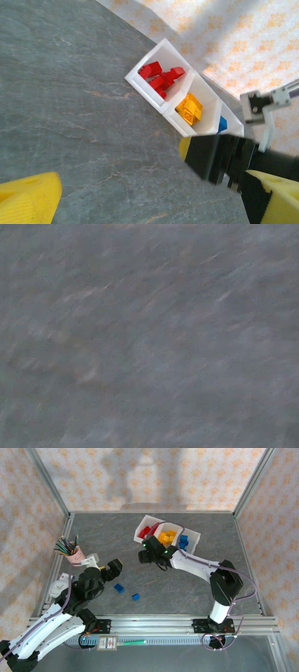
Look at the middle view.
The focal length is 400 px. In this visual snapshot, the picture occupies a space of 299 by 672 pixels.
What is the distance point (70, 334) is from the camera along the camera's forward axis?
0.256m

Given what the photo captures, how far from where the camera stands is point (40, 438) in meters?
0.246

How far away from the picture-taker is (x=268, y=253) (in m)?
0.223

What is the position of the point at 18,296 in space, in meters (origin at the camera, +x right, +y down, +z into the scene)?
(-0.083, -0.026, 0.276)

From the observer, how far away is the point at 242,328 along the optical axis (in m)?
0.218

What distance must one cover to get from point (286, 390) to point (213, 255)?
0.294 feet

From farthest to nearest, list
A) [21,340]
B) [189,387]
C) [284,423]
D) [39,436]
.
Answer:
[21,340] → [39,436] → [189,387] → [284,423]

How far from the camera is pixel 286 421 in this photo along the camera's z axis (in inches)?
7.80

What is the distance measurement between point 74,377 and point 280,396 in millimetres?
121

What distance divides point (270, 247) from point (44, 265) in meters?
0.146

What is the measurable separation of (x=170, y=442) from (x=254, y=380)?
57 millimetres

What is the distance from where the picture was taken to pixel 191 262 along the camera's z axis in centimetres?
23.9

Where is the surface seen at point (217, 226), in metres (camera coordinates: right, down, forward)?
(0.041, -0.065, 0.238)

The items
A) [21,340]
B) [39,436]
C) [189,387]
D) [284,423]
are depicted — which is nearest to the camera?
[284,423]

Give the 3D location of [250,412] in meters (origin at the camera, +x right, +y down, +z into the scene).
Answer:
(0.053, 0.041, 0.206)

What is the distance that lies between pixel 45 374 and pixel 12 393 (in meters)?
0.024

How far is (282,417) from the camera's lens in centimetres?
19.9

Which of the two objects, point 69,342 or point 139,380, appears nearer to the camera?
point 139,380

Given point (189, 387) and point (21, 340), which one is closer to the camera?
point (189, 387)

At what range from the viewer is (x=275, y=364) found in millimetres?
207

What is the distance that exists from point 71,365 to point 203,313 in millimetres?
86

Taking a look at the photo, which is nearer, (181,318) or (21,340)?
(181,318)

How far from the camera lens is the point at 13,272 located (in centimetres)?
28.2
